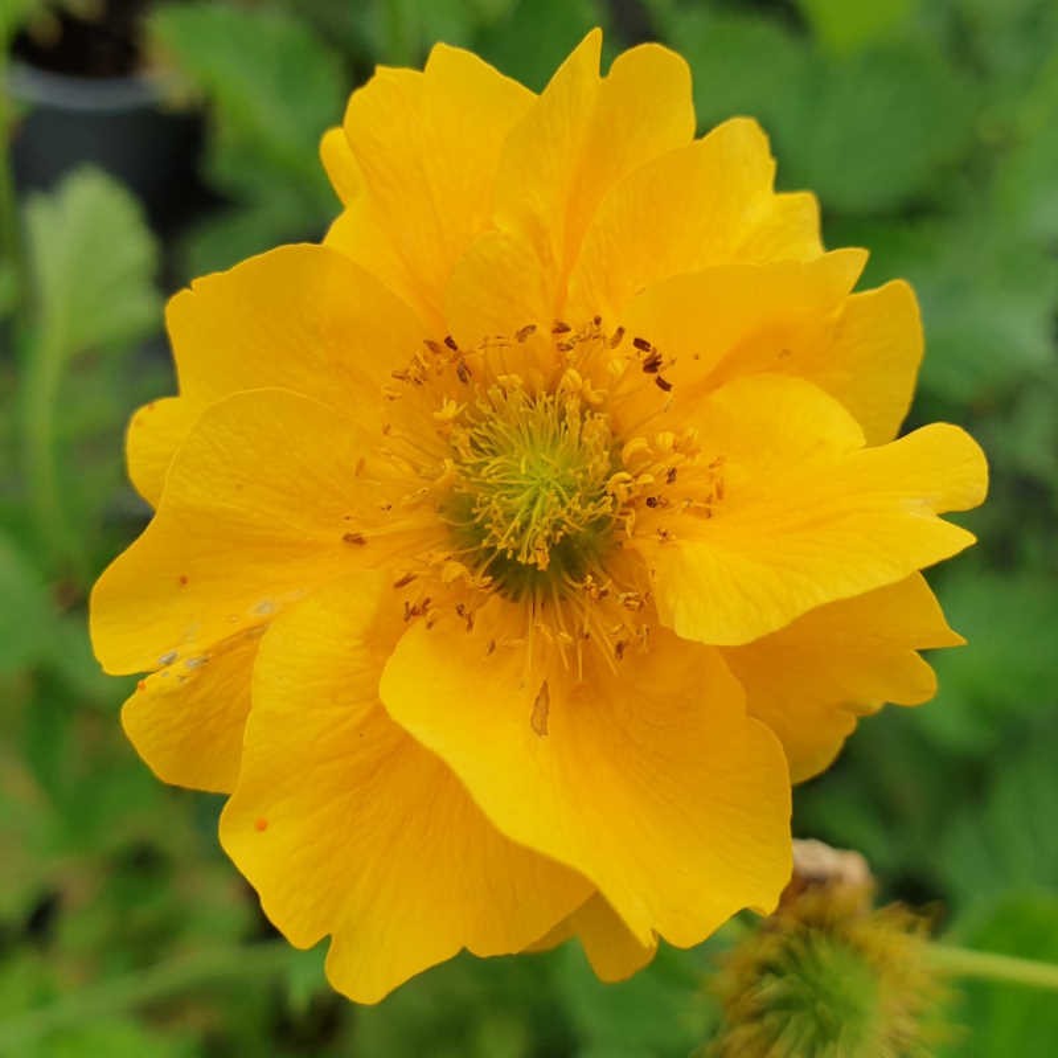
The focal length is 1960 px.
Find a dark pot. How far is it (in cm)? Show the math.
Pixel: (107, 138)
Edges: (11, 93), (195, 173)
Size in pixels = √((195 − 11)² + (173 − 93)²) = 201 px
Physical size ≈ 1.9 cm
Distance = focal length × physical size / size in pixels = 1960 × 1.9 / 201 = 18.5 cm
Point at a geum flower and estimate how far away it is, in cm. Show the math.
Pixel: (529, 528)
Edges: (357, 997), (688, 78)
Size in pixels = √((688 − 357)² + (997 − 78)²) = 977 px
Physical size ≈ 4.4 cm
Distance = focal length × physical size / size in pixels = 1960 × 4.4 / 977 = 8.8 cm
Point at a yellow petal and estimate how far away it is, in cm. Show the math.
Pixel: (368, 812)
Edges: (269, 634), (451, 955)
Size in pixels = √((451 − 269)² + (955 − 634)²) = 369 px
Physical size ≈ 1.6 cm
Distance = focal length × physical size / size in pixels = 1960 × 1.6 / 369 = 8.5 cm
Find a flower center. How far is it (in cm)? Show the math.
Pixel: (532, 488)
Edges: (516, 380), (537, 594)
Size in pixels = √((537 − 516)² + (594 − 380)²) = 215 px
Physical size ≈ 1.0 cm
Distance = focal length × physical size / size in pixels = 1960 × 1.0 / 215 = 9.1 cm
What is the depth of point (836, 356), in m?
0.09
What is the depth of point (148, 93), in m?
0.18
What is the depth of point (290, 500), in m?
0.09
